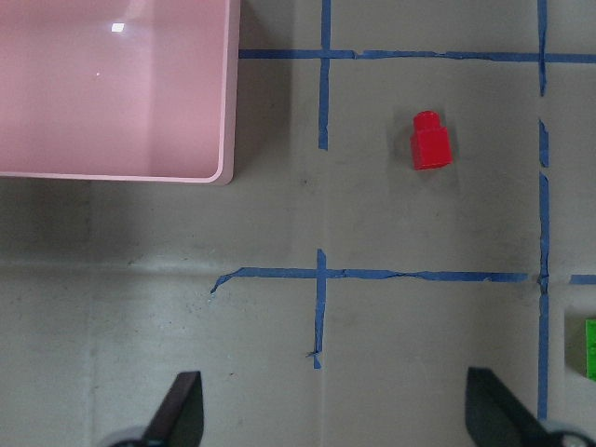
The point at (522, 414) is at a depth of 4.5 inches.
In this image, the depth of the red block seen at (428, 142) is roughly 17.2 inches.
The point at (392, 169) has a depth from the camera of 18.4 inches.
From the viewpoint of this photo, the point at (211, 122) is 18.5 inches away.
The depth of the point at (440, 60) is 18.5 inches.
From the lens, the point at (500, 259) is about 18.2 inches away.
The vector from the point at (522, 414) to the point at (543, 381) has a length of 16.4 inches.
